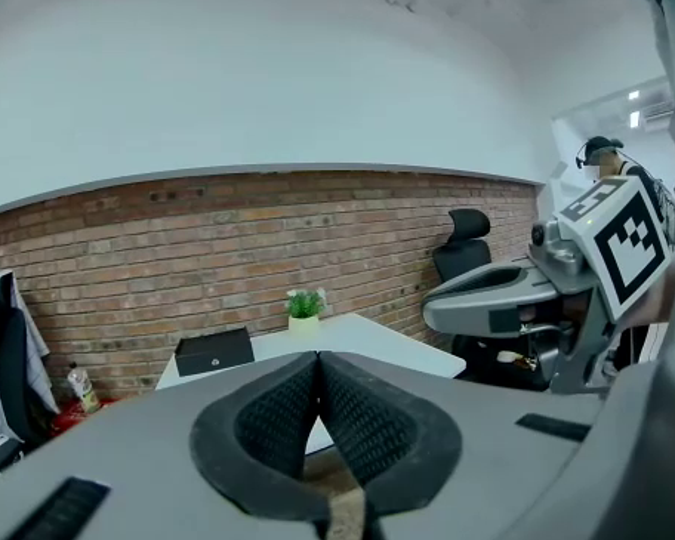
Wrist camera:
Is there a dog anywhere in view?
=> No, there's no dog in view.
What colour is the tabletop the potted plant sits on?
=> White
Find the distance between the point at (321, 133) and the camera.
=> 818 mm
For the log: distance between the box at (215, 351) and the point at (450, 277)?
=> 1132 mm
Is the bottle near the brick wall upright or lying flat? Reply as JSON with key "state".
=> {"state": "upright"}
